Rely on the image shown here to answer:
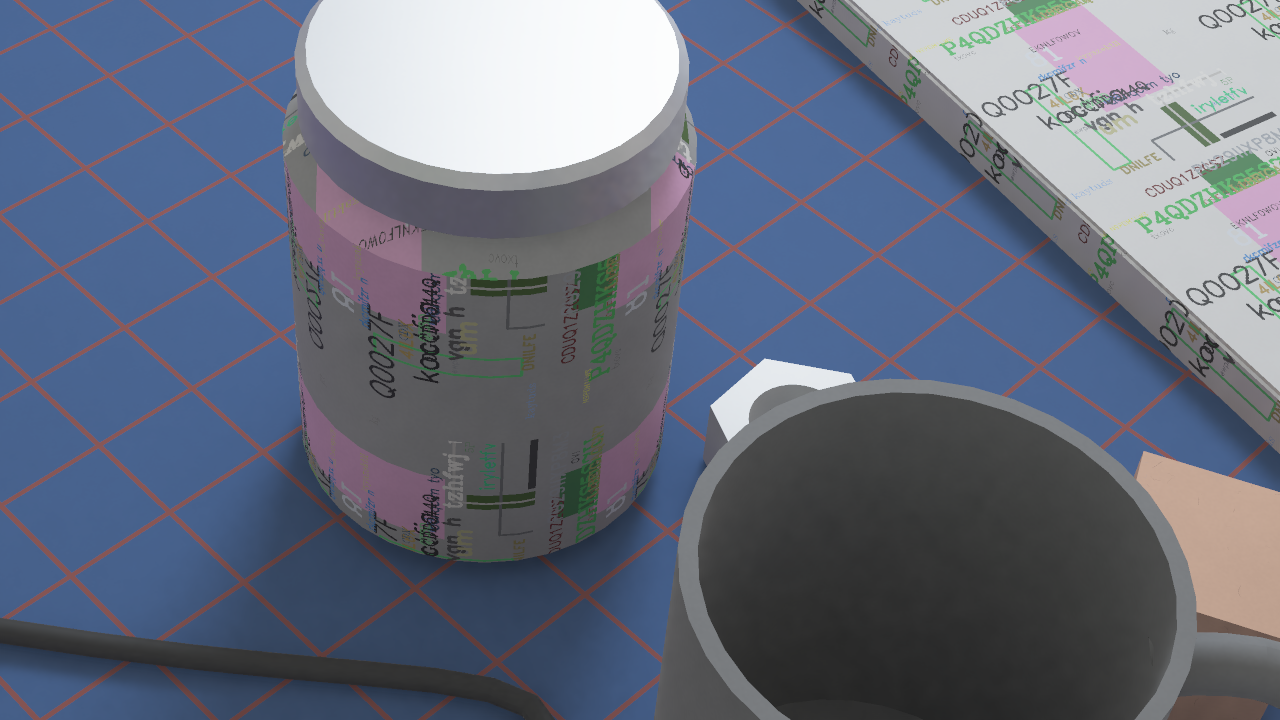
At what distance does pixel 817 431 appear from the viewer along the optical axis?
0.345 m

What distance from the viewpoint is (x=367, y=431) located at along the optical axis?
40.2 centimetres

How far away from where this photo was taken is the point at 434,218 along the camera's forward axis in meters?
0.358

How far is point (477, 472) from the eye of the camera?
0.401 meters

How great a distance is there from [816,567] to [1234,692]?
0.078 m

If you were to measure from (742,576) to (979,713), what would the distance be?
6.2 centimetres

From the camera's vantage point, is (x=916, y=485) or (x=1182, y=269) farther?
(x=1182, y=269)

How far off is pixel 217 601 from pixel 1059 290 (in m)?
0.207

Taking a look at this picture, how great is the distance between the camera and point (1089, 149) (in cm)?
50.9

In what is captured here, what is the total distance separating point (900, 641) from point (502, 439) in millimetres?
83

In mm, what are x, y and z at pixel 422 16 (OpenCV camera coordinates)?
(-39, -61, 379)

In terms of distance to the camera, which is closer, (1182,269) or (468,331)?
(468,331)

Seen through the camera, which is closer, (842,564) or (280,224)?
(842,564)

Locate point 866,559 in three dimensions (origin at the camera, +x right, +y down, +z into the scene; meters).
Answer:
(0.040, 0.035, 0.375)

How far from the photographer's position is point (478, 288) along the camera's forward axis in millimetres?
365

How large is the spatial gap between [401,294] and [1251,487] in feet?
0.555

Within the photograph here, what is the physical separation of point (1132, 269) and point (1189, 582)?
17.5 centimetres

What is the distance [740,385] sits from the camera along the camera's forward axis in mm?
444

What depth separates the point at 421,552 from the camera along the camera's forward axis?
1.383 feet

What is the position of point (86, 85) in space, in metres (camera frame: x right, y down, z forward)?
(-0.135, -0.067, 0.519)

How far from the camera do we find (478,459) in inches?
15.69
